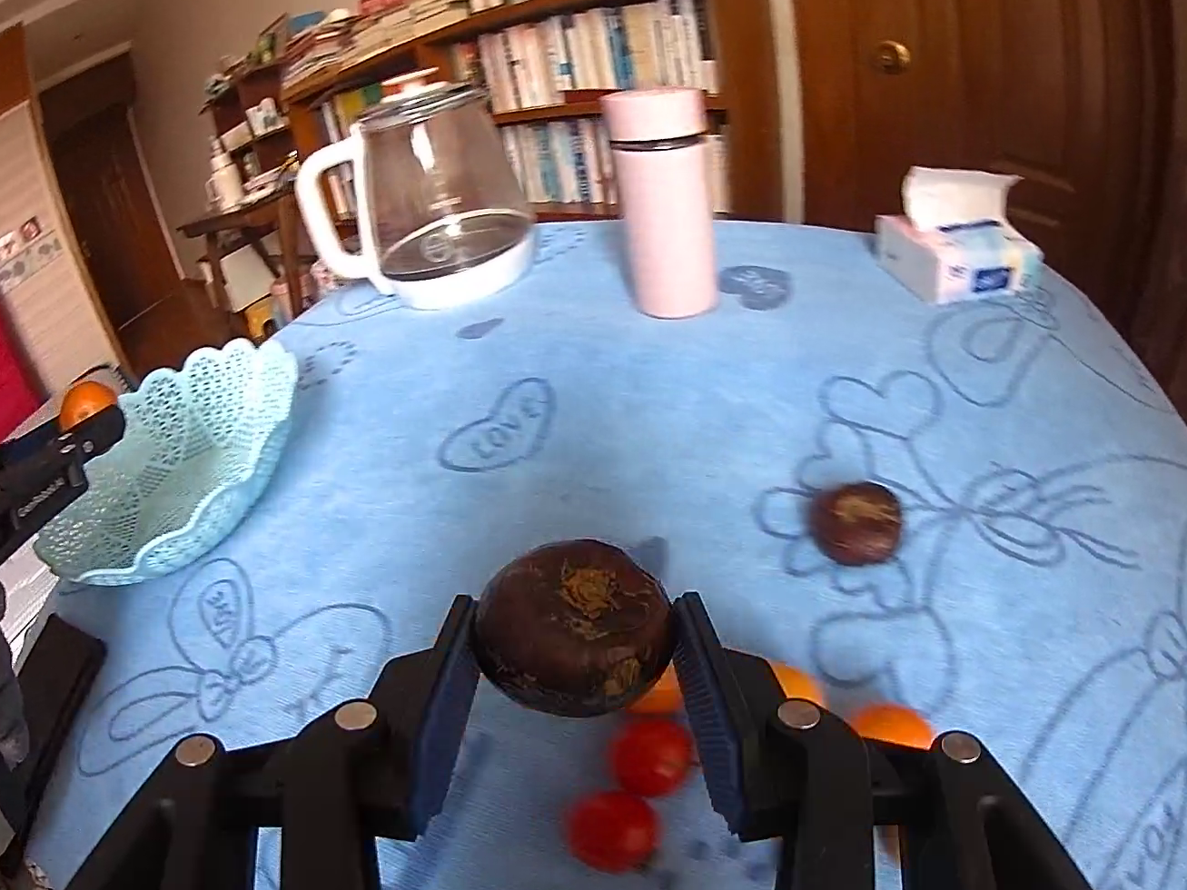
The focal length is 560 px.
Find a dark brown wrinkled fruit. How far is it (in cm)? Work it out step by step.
Position in the image: (574, 627)
Endpoints: (476, 628), (670, 628)
Apparent span = 670 - 476 = 194 px
True span ≈ 3.9 cm
Depth = focal length * true span / apparent span = 560 * 3.9 / 194 = 11.3 cm
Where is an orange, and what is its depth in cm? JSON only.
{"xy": [882, 721], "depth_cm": 13.9}
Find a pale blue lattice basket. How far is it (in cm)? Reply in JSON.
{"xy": [196, 454], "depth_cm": 34.0}
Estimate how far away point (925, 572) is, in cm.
20.1
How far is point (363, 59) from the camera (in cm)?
120.3
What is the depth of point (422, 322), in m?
0.43
